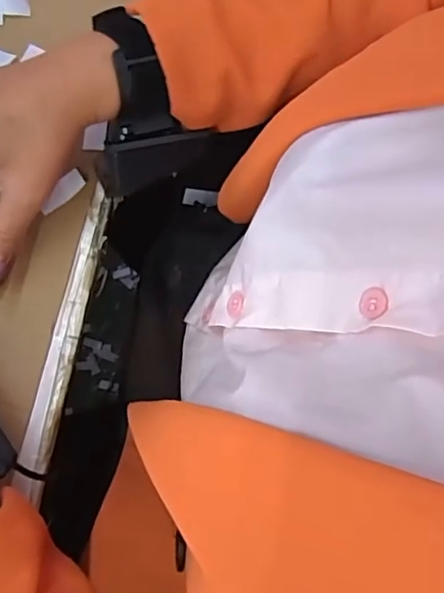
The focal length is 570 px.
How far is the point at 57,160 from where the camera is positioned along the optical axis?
0.979 ft

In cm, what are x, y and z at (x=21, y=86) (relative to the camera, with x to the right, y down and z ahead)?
(-10.9, -11.4, 28.4)

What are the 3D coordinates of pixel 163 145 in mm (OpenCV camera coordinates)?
(-37, -91, 331)

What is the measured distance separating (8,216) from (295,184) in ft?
0.53

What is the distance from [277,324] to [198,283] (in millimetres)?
234

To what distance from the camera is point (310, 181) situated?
0.767 feet

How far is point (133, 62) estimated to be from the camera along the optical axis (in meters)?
0.29

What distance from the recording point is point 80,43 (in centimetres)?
30.5

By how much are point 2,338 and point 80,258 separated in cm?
7.2

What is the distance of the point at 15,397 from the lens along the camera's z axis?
0.34m

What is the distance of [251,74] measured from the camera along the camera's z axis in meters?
0.32

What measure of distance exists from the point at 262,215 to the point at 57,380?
0.17 meters

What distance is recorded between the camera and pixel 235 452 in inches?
8.55

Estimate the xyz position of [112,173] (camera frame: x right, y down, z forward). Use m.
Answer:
(-0.066, -0.073, 0.322)

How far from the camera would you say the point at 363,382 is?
0.695 ft

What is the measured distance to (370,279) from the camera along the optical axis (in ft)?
0.75

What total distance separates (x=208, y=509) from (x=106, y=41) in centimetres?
23.8
